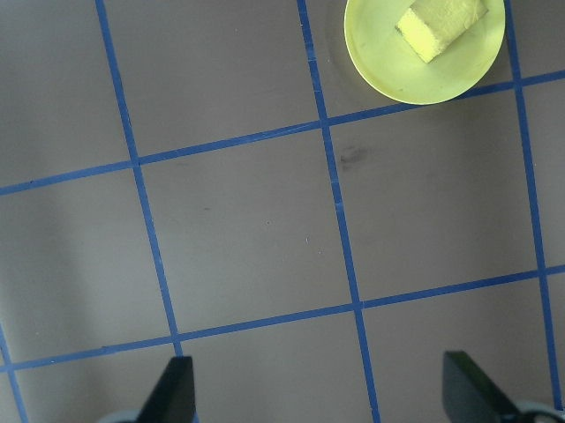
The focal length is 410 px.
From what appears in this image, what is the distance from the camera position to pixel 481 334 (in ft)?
1.744

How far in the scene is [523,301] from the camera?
20.64 inches

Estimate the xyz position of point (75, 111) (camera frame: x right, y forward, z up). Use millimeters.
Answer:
(-265, 514, 126)

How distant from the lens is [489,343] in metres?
0.533

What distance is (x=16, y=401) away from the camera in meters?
0.567

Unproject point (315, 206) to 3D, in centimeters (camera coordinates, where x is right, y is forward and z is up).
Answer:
(3.7, 51.8, 0.5)

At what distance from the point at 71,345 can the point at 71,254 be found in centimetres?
12.8

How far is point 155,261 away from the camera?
21.03 inches

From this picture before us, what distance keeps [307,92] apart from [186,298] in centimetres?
30.8

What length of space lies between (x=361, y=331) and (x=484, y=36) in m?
0.393

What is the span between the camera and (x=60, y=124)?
51.6 cm

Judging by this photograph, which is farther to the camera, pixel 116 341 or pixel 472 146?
pixel 116 341

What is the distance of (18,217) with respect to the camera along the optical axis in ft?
1.748

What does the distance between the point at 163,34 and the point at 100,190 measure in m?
0.212

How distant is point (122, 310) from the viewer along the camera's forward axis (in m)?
0.544

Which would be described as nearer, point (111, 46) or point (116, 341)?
point (111, 46)

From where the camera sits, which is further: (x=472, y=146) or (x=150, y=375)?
(x=150, y=375)

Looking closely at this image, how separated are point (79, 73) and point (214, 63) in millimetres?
170

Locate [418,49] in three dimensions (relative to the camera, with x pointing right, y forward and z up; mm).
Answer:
(157, 482, 191)

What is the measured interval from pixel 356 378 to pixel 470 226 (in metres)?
0.249

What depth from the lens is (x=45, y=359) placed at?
1.827 ft
